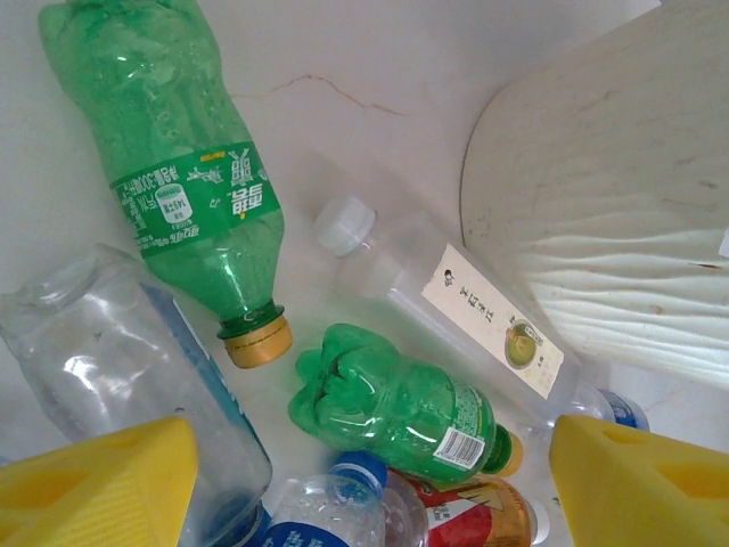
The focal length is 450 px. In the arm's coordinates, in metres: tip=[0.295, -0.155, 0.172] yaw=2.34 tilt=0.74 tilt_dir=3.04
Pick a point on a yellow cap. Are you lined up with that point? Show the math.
Yellow cap: pixel (254, 348)
Spot straight below the gripper: (225, 362)
Offset right in the image: about 0.016 m
Offset up in the image: about 0.003 m
Image right, in the arm's axes = (cos(yaw), sin(yaw)) = (cos(2.34), sin(2.34)) = (-0.696, 0.718)
Image up, in the arm's axes = (-sin(yaw), cos(yaw)) = (-0.718, -0.696)
Move = offset right * image right + offset up * image up = 0.016 * (-0.696, 0.718) + 0.003 * (-0.718, -0.696) = (-0.013, 0.009) m
New position = tip + move = (0.295, -0.155) + (-0.013, 0.009) = (0.282, -0.146) m
Distance to move = sqrt((-0.013)^2 + 0.009^2) = 0.016 m
Lined up (within 0.02 m)? 0.016 < 0.02, so yes
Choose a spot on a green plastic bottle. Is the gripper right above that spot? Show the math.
Green plastic bottle: pixel (138, 62)
Spot straight below the gripper: (225, 362)
Offset right in the image: about -0.030 m
Offset up in the image: about 0.114 m
Image right, in the arm's axes = (cos(yaw), sin(yaw)) = (cos(2.34), sin(2.34)) = (-0.696, 0.718)
Image up, in the arm's axes = (-sin(yaw), cos(yaw)) = (-0.718, -0.696)
Move = offset right * image right + offset up * image up = -0.030 * (-0.696, 0.718) + 0.114 * (-0.718, -0.696) = (-0.061, -0.101) m
New position = tip + move = (0.295, -0.155) + (-0.061, -0.101) = (0.234, -0.256) m
Distance to move = sqrt((-0.061)^2 + (-0.101)^2) = 0.118 m
Lined up (within 0.02 m)? 0.118 >= 0.02, so no
